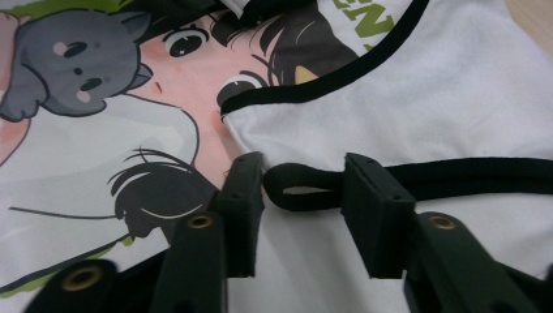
camera-to-point <84, 17> minus camera-to-point <279, 163>?
(1) 1.5 inches
(2) 2.6 inches
1
distance from camera to point <95, 42>?
(1) 5.8 inches
(2) 3.8 inches
(3) 2.5 inches
1
How far does the camera sit from point <434, 63>?
(1) 15.1 inches
(2) 6.0 inches
(3) 9.5 inches
(4) 3.7 inches
2
Please determine whether point <64, 258> is closer to the camera than point <367, 55>.
(1) Yes
(2) No
1
